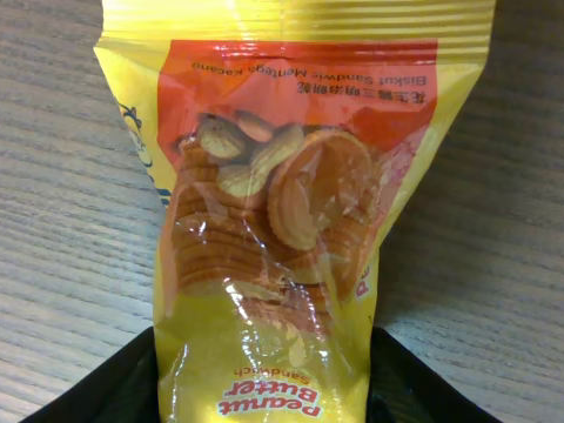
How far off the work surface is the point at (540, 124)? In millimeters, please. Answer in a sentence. The point at (540, 124) is 0 millimeters above the work surface.
